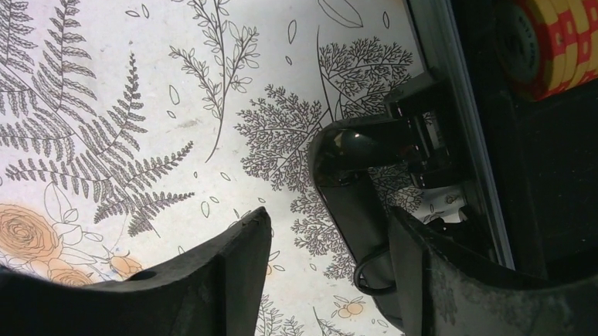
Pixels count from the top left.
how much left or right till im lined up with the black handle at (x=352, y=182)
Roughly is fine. right 0.01 m
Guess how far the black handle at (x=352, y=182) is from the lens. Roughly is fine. 0.13 m
